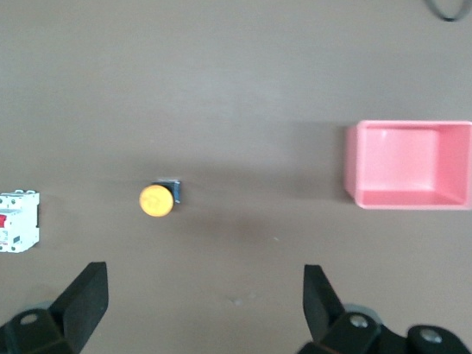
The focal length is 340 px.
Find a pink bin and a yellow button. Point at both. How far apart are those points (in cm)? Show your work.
Pink bin: at (404, 165), depth ≈ 47.8 cm
Yellow button: at (156, 198), depth ≈ 40.4 cm
Gap across the image ≈ 34.2 cm
Depth gap = 47.8 − 40.4 = 7.4 cm
Straight-line distance = √(gap across the image² + depth gap²) = √(34.2² + 7.4²) = 35.0 cm
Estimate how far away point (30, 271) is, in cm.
49.7
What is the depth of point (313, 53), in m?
0.469
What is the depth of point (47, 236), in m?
0.493
